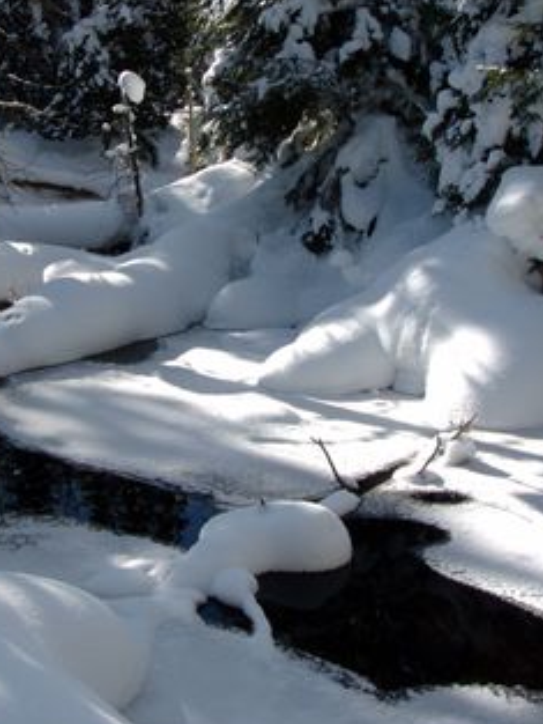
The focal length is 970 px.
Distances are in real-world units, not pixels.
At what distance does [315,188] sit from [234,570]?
8610 millimetres

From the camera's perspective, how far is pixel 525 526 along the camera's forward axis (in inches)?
258

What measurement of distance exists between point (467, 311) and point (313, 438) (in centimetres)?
195

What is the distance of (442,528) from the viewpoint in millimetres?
6694

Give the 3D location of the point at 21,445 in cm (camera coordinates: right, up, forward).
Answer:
(-217, -72, 842)

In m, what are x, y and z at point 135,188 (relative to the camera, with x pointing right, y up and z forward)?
(-2.50, 3.17, 17.49)

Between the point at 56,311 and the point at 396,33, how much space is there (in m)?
5.59

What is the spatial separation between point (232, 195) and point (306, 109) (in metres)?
2.43

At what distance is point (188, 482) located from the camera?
24.9 feet

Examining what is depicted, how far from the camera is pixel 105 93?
2174 centimetres

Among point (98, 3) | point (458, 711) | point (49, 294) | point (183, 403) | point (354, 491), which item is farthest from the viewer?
point (98, 3)

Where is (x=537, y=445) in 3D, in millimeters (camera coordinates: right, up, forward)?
(2055, -629, 7860)

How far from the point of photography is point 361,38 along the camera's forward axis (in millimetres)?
12157

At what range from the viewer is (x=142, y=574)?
19.4 feet

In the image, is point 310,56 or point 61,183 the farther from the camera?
point 61,183

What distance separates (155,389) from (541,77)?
15.6ft

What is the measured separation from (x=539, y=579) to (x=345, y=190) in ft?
24.8

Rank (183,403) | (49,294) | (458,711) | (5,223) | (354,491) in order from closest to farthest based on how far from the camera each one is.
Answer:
(458,711) < (354,491) < (183,403) < (49,294) < (5,223)

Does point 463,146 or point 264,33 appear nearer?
point 463,146

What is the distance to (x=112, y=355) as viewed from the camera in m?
11.4

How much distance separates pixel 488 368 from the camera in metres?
8.39

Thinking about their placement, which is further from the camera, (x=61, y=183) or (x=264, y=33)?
(x=61, y=183)

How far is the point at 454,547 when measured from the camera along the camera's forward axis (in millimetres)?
6436
